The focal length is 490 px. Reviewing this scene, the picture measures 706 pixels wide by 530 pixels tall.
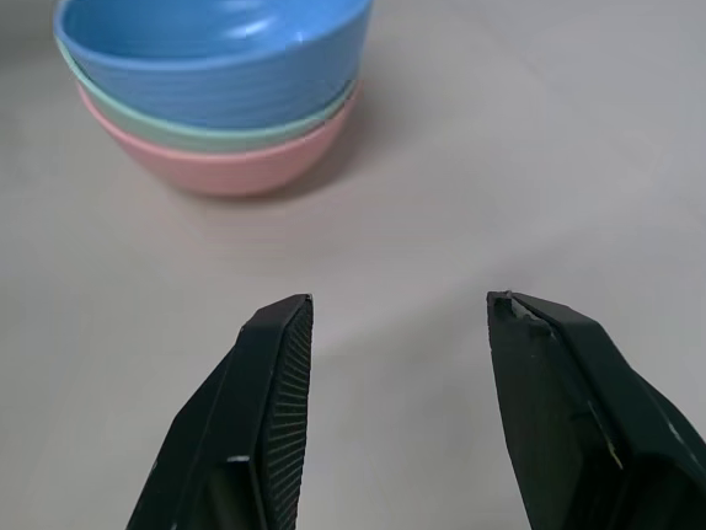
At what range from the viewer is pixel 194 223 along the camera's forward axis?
0.253 metres

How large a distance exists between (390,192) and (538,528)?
8.49 inches

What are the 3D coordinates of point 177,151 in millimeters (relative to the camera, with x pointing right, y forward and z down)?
(-75, 208, -49)

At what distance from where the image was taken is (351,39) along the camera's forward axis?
211 millimetres

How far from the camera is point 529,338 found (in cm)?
7.7

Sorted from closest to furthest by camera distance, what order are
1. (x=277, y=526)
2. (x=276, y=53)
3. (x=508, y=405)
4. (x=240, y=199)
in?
(x=277, y=526) → (x=508, y=405) → (x=276, y=53) → (x=240, y=199)

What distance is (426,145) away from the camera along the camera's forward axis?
294mm

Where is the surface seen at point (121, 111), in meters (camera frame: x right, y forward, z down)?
(-0.094, 0.196, -0.063)

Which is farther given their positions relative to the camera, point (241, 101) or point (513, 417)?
point (241, 101)

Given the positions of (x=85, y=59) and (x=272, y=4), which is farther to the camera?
(x=272, y=4)

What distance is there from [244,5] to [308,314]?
237 mm

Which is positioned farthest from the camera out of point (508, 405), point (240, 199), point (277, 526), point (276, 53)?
point (240, 199)

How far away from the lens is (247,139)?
20.4cm

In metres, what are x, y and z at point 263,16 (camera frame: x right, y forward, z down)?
(-0.050, 0.270, -0.140)

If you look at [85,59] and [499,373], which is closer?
[499,373]

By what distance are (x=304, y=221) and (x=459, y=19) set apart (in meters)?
0.222

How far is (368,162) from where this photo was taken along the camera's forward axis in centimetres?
28.1

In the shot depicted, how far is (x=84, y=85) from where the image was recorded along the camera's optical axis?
0.199 metres

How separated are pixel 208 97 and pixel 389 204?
117 millimetres

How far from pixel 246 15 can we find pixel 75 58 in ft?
0.361

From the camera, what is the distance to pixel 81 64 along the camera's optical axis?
0.633 ft

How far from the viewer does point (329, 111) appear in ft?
0.722
